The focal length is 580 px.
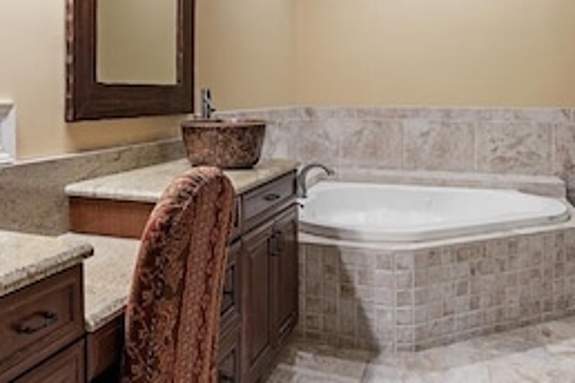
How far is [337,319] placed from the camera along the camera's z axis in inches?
113

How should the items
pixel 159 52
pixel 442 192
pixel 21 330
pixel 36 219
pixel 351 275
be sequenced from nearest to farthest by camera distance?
pixel 21 330, pixel 36 219, pixel 159 52, pixel 351 275, pixel 442 192

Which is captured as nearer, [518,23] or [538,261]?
[538,261]

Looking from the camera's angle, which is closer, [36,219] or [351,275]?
[36,219]

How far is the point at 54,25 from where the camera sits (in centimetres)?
173

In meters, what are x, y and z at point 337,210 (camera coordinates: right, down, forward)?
(0.30, 0.09, 3.90)

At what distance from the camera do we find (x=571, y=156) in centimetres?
404

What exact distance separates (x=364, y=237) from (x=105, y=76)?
4.76 ft

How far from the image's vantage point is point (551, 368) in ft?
8.97

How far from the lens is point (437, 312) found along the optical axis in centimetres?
290

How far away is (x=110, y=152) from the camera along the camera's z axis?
2045 millimetres

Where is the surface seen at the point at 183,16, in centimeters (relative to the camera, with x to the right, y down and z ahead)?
(-48, -81, 252)

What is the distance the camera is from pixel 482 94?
413 cm

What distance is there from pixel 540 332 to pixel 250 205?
1767 millimetres

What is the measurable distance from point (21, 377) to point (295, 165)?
170cm

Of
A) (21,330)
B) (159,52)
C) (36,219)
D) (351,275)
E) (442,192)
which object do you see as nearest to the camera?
(21,330)

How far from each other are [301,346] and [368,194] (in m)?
1.38

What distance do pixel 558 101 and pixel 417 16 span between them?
107 centimetres

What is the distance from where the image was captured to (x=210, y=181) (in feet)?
4.37

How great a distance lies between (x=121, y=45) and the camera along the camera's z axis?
209 cm

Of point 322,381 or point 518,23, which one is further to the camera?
point 518,23

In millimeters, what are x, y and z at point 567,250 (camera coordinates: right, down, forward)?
(1410, 264, 3266)

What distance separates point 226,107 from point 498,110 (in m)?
2.01
